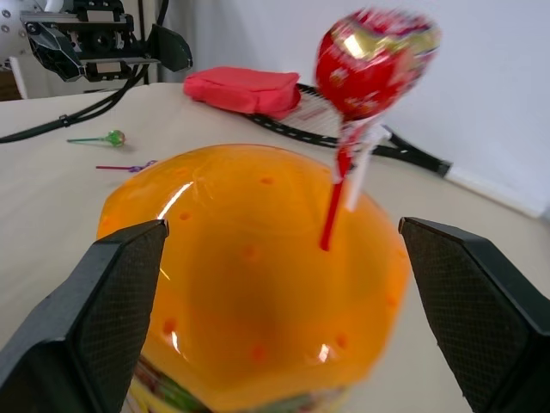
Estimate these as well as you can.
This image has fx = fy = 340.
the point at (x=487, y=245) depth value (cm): 7.3
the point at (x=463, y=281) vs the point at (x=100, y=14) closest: point at (x=463, y=281)
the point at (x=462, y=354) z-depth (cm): 7.1
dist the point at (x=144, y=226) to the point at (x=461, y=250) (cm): 7.7
